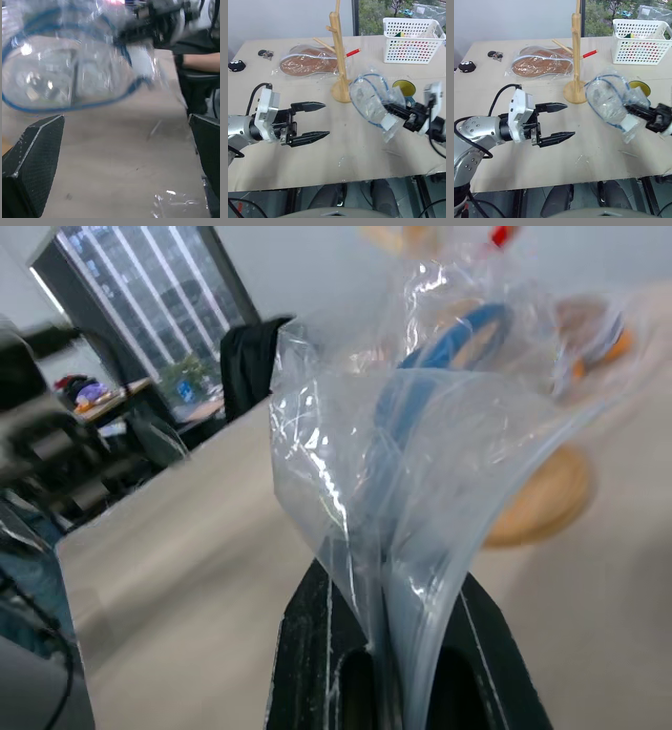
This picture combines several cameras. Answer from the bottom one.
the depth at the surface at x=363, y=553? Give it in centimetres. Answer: about 7.5 centimetres
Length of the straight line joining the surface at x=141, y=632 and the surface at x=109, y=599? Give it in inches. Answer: about 3.9 inches
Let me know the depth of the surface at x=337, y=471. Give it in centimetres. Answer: about 9.7 centimetres
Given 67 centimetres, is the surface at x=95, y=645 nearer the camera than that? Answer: yes
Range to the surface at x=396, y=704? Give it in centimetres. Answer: about 6.4 centimetres
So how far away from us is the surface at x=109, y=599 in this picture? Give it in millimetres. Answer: about 429 millimetres
